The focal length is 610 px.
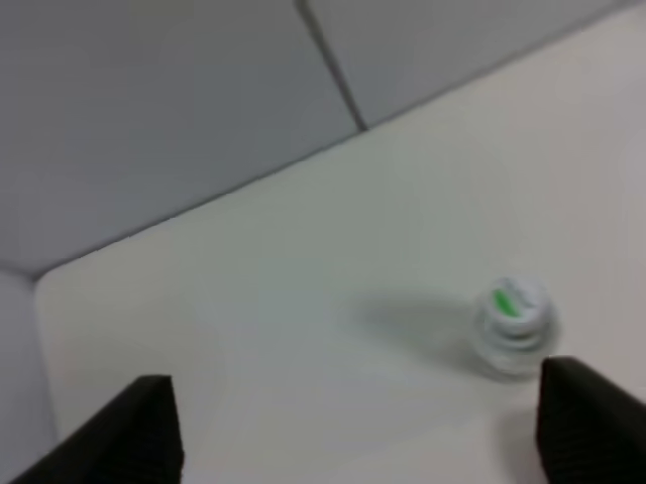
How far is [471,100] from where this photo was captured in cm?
57.9

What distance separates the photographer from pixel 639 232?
50.4 cm

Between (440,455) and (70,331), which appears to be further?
(70,331)

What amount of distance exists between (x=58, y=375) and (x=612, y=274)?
512mm

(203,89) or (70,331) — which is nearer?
(203,89)

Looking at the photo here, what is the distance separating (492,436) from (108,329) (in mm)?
369

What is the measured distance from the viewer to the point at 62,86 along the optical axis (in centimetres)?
43.6

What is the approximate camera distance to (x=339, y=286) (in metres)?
0.557

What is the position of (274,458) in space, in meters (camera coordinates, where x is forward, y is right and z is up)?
(0.521, -0.041, -0.186)

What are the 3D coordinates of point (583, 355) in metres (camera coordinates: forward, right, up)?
(0.485, 0.205, -0.092)

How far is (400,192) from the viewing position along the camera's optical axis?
0.571 m

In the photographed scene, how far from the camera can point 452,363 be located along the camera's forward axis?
50.9 cm

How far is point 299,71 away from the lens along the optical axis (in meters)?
0.482

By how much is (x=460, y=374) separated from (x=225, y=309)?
222mm

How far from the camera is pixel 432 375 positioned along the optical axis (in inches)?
20.08

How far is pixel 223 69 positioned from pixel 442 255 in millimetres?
243
